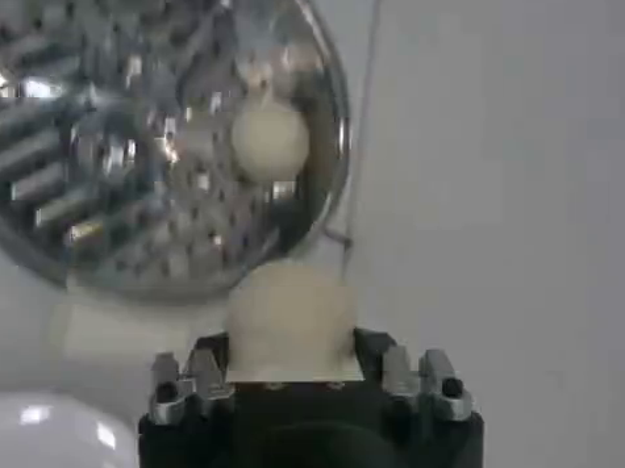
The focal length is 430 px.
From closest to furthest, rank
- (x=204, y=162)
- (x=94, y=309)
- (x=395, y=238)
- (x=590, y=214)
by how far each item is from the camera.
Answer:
(x=94, y=309)
(x=204, y=162)
(x=590, y=214)
(x=395, y=238)

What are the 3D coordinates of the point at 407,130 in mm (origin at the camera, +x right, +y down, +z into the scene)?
(131, -145, 619)

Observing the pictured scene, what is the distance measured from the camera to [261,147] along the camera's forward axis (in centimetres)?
35.8

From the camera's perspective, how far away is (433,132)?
581 mm

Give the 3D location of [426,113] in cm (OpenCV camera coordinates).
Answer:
(15.3, -16.2, 59.7)

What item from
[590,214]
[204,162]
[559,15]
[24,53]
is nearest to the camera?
[24,53]

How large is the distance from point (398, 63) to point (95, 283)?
565 millimetres

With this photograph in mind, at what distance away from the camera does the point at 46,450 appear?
0.378 metres

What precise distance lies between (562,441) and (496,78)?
387 mm

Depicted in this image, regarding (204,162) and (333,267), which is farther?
(333,267)

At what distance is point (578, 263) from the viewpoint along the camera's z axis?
15.96 inches

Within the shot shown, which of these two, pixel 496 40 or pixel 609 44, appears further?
pixel 496 40

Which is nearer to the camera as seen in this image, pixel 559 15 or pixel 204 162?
pixel 204 162

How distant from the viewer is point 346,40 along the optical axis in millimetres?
688

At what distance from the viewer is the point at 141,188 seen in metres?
0.329

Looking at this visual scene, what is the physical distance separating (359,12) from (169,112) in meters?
0.489

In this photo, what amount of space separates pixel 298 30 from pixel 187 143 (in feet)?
0.446

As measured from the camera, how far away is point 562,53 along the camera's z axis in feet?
1.536

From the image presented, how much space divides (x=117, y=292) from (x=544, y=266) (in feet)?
1.252

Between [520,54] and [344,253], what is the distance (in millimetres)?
323

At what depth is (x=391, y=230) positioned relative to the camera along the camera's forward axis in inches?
23.61

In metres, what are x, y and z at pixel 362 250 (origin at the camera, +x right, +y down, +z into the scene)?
(0.070, 0.024, 0.633)

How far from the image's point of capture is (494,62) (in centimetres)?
53.2
